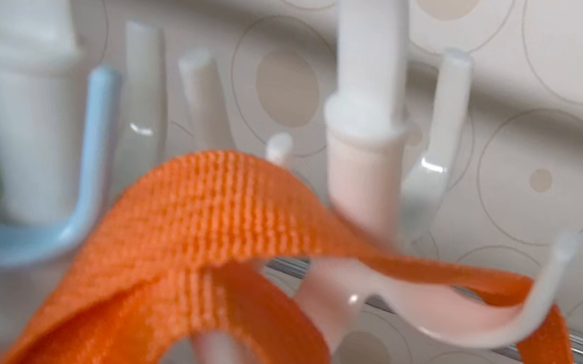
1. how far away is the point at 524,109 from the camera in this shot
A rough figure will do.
36 centimeters.
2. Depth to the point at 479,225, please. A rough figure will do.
40 centimeters.
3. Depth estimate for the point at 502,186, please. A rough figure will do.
38 centimeters.
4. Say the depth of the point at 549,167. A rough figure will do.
36 centimeters.
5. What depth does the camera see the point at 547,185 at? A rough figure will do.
36 centimeters.
